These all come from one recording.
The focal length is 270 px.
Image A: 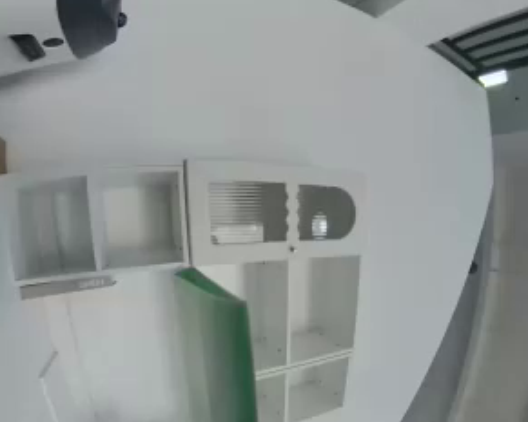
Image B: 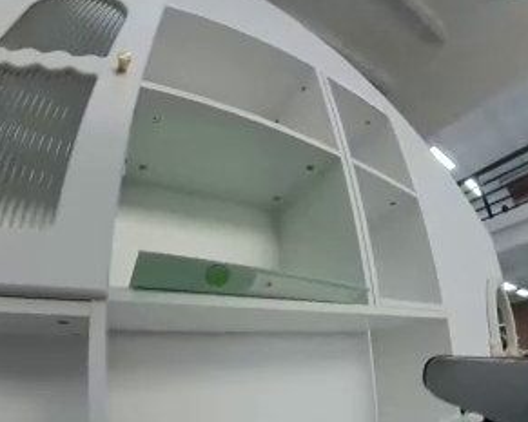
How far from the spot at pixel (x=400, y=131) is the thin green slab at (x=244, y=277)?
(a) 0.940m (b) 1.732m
b
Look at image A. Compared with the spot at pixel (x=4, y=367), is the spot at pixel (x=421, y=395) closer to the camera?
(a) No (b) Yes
a
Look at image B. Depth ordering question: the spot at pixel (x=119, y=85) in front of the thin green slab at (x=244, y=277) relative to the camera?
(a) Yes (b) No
b
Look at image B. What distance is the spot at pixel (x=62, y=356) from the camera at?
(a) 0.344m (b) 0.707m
a
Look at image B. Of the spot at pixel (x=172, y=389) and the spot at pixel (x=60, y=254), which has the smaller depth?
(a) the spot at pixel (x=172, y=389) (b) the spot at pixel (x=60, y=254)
b
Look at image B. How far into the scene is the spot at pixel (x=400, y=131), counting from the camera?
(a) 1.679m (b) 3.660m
a
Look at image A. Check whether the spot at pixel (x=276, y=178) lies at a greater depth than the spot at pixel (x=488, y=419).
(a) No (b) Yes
a
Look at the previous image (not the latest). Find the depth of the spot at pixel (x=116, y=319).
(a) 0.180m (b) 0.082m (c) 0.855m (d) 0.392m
c
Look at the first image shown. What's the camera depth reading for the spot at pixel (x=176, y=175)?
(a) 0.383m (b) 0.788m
b
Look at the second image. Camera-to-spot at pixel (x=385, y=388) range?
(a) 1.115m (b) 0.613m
b
